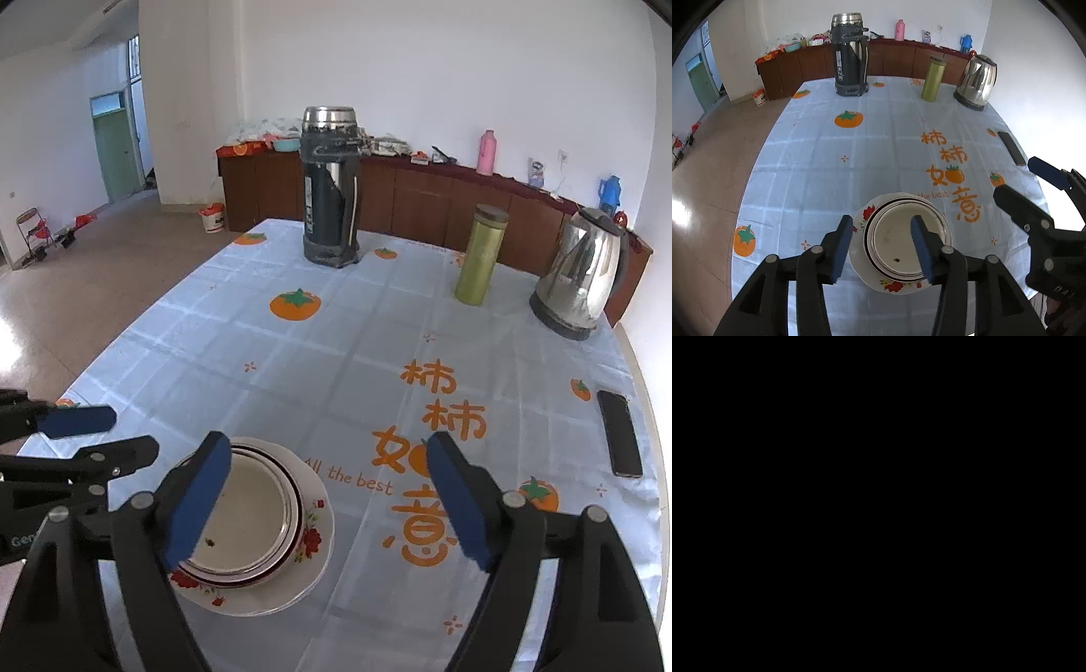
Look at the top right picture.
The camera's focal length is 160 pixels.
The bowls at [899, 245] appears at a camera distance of 9 in.
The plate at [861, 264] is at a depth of 9 in.
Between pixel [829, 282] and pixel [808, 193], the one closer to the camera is pixel [829, 282].
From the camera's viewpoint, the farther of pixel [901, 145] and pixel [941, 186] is pixel [901, 145].
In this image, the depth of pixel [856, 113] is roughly 19 in.
